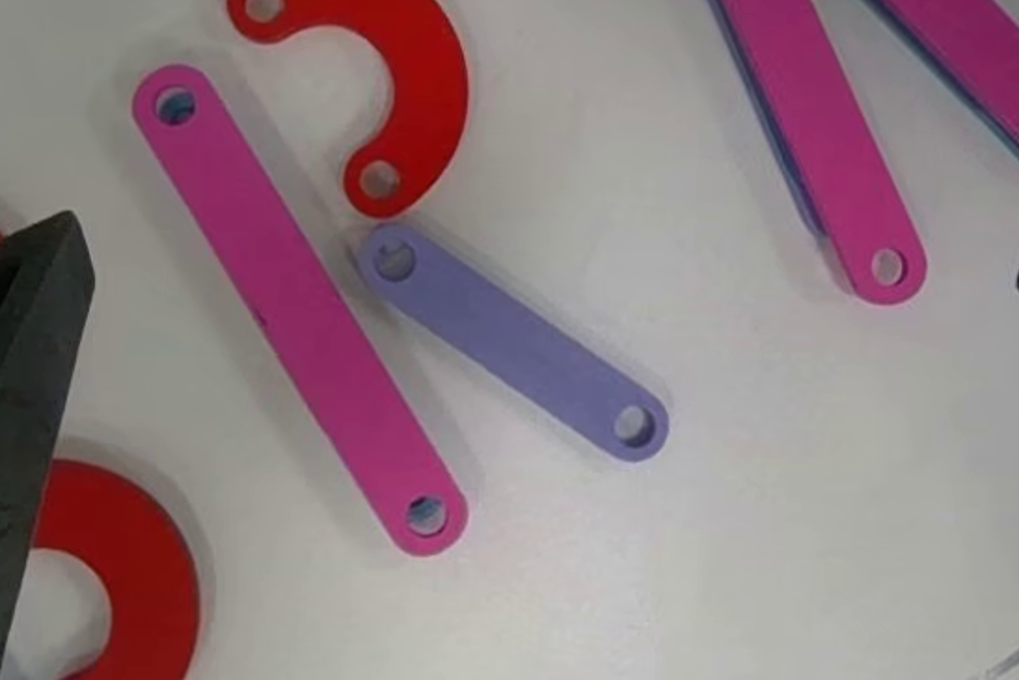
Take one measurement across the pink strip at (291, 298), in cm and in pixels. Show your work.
Real size ≈ 13.1 cm
Endpoints: (153, 72), (444, 547)
Apparent size = √((444 - 153)² + (547 - 72)²) = 557 px
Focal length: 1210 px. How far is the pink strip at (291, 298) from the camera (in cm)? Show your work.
Depth = focal length × real size / apparent size = 1210 × 13.1 / 557 = 28.5 cm
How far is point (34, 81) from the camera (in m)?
0.287
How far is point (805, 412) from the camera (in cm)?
30.4
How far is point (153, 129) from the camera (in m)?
0.279
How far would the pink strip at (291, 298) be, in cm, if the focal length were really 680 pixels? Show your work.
Depth = focal length × real size / apparent size = 680 × 13.1 / 557 = 16.0 cm
